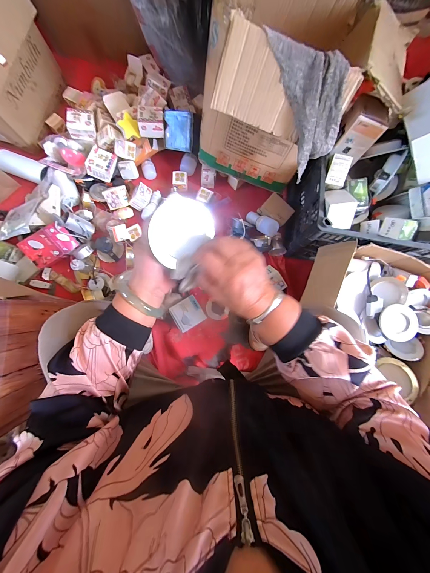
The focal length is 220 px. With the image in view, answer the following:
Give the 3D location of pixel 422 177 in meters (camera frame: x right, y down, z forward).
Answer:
(0.544, -0.285, 0.571)

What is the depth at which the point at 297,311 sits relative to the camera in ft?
0.980

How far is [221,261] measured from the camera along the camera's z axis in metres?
0.253

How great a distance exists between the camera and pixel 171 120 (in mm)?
744

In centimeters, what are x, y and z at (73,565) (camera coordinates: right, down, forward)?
(-9.1, 18.0, 14.0)

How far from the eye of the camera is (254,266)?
10.44 inches

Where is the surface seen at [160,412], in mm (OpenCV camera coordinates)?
(-68, 158, 273)

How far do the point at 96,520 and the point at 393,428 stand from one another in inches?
11.30

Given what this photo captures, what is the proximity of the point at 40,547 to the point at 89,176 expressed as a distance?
94.8 cm

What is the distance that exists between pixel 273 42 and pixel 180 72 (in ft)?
1.867

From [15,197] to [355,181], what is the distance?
1.197m

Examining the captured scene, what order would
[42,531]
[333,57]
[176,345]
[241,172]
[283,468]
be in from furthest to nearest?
1. [176,345]
2. [241,172]
3. [333,57]
4. [283,468]
5. [42,531]

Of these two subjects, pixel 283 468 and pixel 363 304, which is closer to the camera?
pixel 283 468

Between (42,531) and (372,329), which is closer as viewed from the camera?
(42,531)

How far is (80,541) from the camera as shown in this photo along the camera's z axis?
5.96 inches

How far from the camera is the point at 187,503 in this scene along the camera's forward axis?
167 mm

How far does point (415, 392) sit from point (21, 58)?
5.021 feet

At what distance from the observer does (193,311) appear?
0.755 meters

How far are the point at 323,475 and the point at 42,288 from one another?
0.952m

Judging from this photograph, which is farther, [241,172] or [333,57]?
[241,172]

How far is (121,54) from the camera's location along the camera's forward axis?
0.990 m

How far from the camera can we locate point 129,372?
1.041ft

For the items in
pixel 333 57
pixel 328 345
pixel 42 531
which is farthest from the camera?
pixel 333 57
